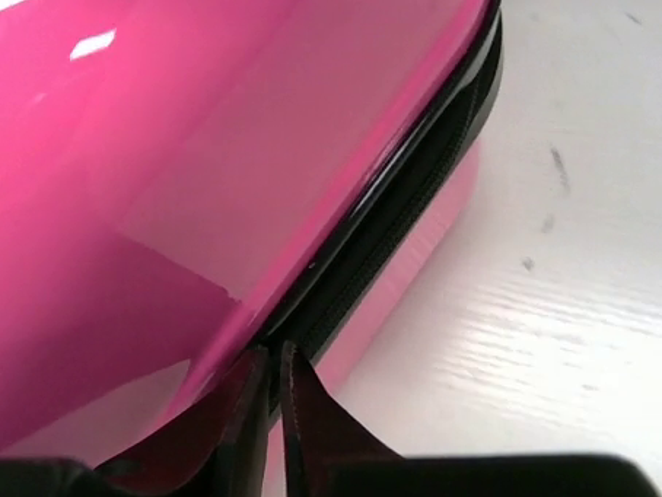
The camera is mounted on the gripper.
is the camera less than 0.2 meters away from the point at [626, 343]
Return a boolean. False
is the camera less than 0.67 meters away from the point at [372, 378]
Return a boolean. True
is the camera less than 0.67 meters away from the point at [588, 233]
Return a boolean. True
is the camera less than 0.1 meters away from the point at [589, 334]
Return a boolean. False
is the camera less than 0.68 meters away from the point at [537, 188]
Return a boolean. True
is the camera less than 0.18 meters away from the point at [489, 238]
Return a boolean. False
